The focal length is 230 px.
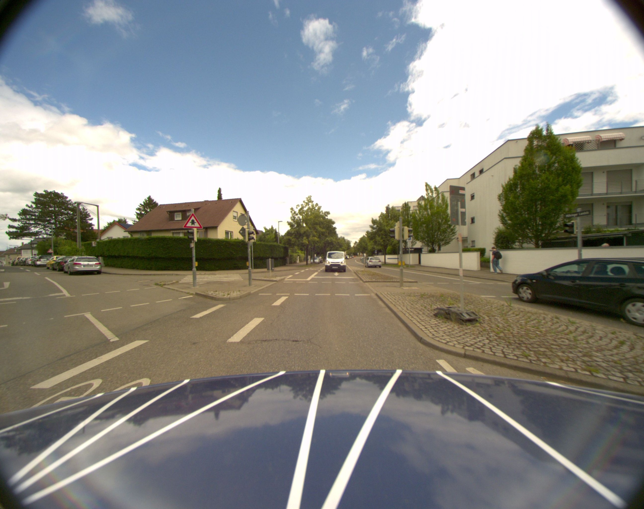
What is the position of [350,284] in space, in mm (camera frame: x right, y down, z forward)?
(1558, 1577, 12799)

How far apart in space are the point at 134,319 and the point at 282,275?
1300cm

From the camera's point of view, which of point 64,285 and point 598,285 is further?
point 64,285

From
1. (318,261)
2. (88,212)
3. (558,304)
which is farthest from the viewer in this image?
(88,212)

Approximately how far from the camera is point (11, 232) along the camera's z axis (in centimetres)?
5264

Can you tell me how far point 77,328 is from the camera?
558 cm

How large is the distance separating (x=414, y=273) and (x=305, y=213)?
56.1 feet

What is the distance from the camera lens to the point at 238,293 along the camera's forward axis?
1001 centimetres

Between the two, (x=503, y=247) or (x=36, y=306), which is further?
(x=503, y=247)

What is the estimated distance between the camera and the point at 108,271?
803 inches

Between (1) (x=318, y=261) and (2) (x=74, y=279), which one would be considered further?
(1) (x=318, y=261)

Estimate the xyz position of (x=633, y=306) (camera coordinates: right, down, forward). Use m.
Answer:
(6.37, 1.01, 4.65)

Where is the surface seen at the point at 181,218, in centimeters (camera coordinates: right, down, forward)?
(-1851, -501, 2950)

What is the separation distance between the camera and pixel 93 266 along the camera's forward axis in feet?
57.5

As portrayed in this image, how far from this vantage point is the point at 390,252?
5073 centimetres

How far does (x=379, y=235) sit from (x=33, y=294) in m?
34.7

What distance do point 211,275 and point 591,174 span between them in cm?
3475

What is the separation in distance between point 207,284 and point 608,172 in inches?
1351

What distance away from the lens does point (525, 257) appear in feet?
46.8

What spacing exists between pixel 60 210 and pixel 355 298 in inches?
3195

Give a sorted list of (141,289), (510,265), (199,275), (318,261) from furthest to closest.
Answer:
(318,261) → (199,275) → (510,265) → (141,289)

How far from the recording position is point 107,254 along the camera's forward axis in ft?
80.4

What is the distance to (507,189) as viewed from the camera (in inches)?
652
